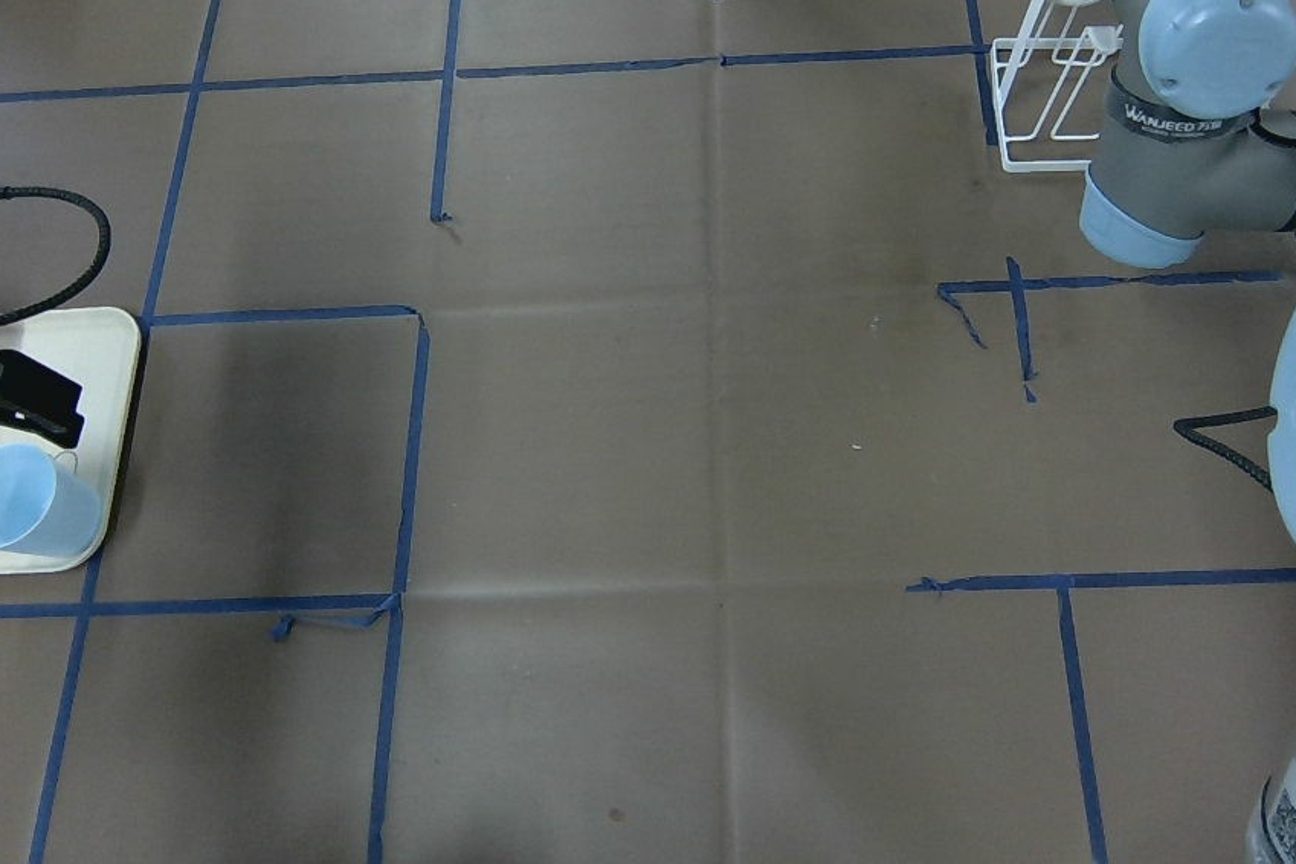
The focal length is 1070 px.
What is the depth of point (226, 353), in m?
0.888
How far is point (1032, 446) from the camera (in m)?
0.821
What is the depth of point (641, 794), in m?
0.735
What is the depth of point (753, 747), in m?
0.741
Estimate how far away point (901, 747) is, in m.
0.738
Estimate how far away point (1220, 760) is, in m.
0.722
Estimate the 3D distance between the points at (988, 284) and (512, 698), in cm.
49.0
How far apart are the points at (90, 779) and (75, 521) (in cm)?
18.2
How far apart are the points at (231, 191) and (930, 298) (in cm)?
62.0
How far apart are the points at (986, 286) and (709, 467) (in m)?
0.273
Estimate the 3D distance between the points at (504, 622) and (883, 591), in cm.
27.9
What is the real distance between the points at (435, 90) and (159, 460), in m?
0.398
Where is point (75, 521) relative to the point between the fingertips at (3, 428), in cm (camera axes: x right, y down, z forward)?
-2.7, 8.2, 12.4
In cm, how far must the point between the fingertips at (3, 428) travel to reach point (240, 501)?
20.0
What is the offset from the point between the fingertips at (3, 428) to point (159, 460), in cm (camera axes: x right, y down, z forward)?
-0.1, 4.7, 19.5
